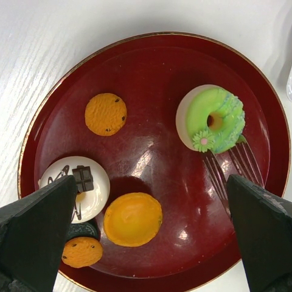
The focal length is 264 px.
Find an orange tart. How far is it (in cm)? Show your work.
Pixel: (132, 219)
Edges: (103, 219), (162, 219)
Size in the image = 162 - 103 = 59 px
True size ≈ 6.2 cm
Depth = focal length * true size / size in the image = 264 * 6.2 / 59 = 27.7 cm
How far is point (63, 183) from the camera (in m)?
0.127
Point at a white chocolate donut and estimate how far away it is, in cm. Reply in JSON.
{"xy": [88, 178], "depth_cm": 24.7}
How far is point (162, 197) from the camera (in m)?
0.310
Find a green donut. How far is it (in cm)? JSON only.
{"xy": [211, 118], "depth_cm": 26.0}
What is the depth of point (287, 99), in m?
0.323
